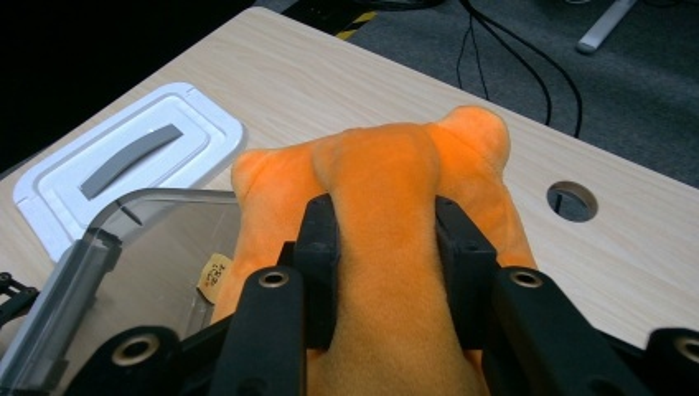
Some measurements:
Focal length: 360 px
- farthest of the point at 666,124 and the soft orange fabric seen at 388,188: point at 666,124
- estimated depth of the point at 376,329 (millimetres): 81
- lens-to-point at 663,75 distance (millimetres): 1328
